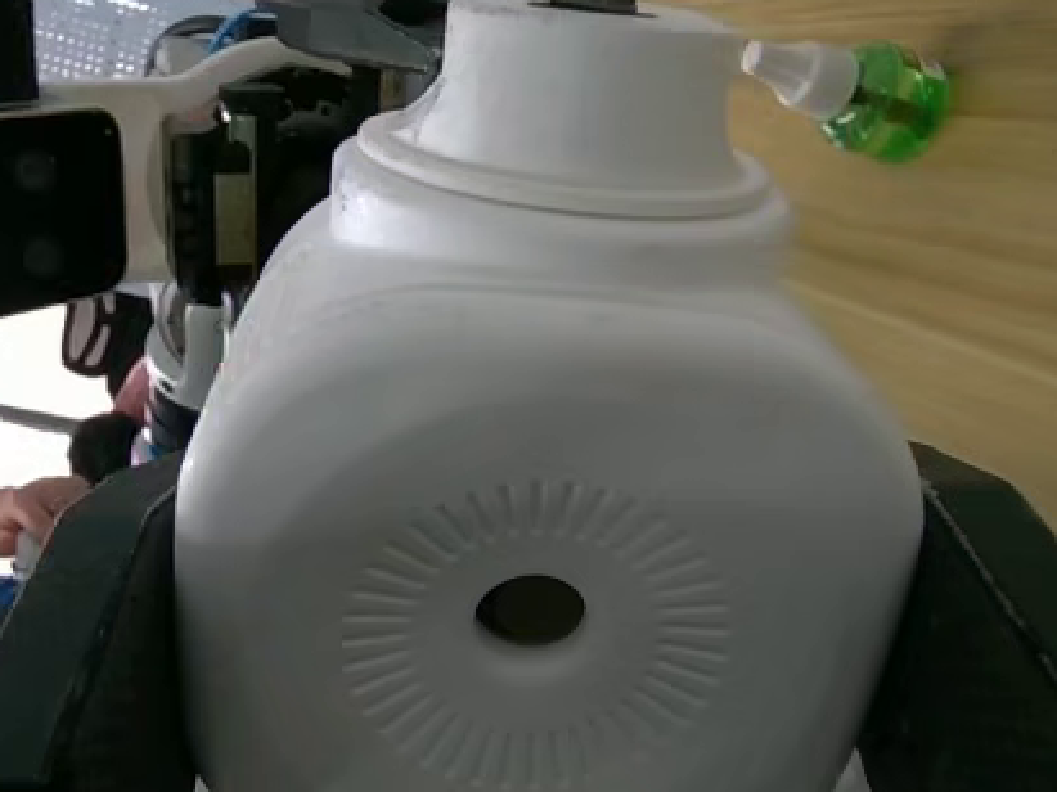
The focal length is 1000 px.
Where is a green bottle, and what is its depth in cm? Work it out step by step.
Location: (878, 99)
Edge pixels: (827, 137), (857, 47)
Apparent span = √((857 - 827)² + (137 - 47)²) = 95 px
Actual span ≈ 3.7 cm
Distance = focal length × actual span / apparent span = 1000 × 3.7 / 95 = 38.9 cm
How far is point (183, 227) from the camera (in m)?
0.208
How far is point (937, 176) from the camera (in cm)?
38.4
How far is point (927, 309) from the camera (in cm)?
37.7
